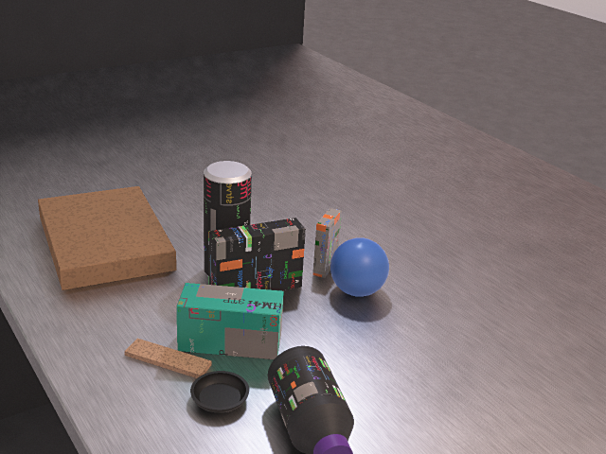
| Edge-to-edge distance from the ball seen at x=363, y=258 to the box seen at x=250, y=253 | 0.031 m |
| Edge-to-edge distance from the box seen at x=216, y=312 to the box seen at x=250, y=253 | 0.046 m |
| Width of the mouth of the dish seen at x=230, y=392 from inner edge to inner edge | 0.049 m |
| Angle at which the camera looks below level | 29 deg |
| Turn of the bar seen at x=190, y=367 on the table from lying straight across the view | 22 deg |
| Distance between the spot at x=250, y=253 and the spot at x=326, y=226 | 0.097 m |
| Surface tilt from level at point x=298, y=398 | 38 deg |
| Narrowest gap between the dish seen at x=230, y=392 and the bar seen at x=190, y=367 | 0.008 m |
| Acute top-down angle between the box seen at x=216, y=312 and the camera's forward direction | 88 deg |
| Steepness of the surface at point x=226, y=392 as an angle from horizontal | 0 deg |
